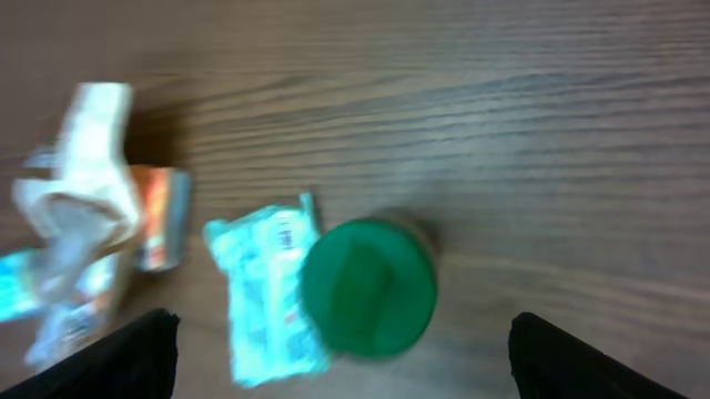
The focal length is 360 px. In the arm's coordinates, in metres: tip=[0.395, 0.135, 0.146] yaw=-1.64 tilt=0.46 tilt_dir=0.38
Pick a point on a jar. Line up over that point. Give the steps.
Jar: pixel (369, 288)
Spot straight below the gripper: (385, 271)
Gap right in the picture ≈ -0.007 m
Gap up in the picture ≈ -0.009 m
Picture right, in the arm's axes = (cos(yaw), sin(yaw)) = (cos(-1.64), sin(-1.64)) = (-0.069, -0.998)
Picture up, in the arm's axes = (-sin(yaw), cos(yaw)) = (0.998, -0.069)
Move = gap right × picture right + gap up × picture up = -0.007 × (-0.069, -0.998) + (-0.009) × (0.998, -0.069) = (-0.008, 0.008) m
New position = tip + move = (0.395, 0.135) + (-0.008, 0.008) = (0.387, 0.143) m
Length of the move = √((-0.008)² + 0.008²) = 0.011 m
Already lined up (within 0.02 m)? 0.011 < 0.02, so yes
